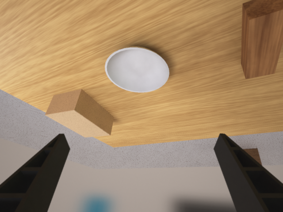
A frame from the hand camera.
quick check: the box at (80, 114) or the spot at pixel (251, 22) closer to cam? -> Of the box at (80, 114) and the spot at pixel (251, 22), the camera is closer to the spot at pixel (251, 22).
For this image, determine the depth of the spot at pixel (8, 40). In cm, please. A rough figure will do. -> Relative to the camera, the spot at pixel (8, 40) sits at a depth of 26 centimeters.
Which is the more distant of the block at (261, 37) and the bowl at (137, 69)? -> From the camera's viewpoint, the farther of the block at (261, 37) and the bowl at (137, 69) is the bowl.
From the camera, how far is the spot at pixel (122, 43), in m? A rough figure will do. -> Seen from the camera, the spot at pixel (122, 43) lies at a depth of 0.25 meters.
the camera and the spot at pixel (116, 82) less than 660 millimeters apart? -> Yes
